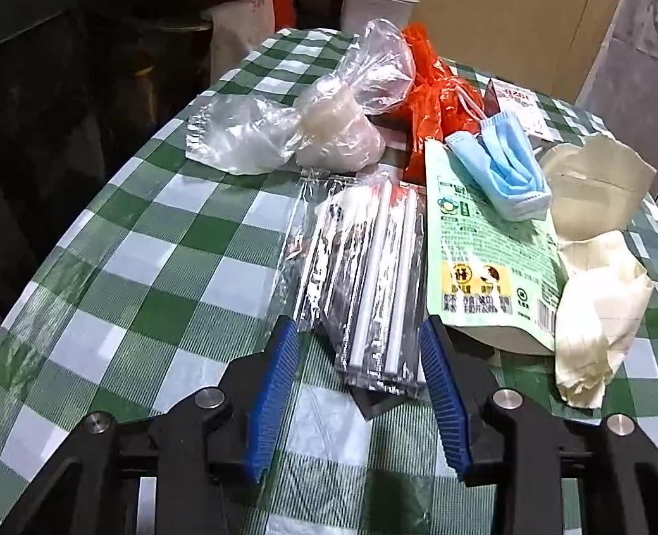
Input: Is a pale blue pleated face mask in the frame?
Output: yes
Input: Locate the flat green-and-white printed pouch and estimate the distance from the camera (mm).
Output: x=488, y=258, 175 mm
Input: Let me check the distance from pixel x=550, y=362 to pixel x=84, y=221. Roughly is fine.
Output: ~274 mm
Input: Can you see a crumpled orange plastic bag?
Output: yes
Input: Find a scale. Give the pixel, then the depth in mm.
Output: no scale in this image
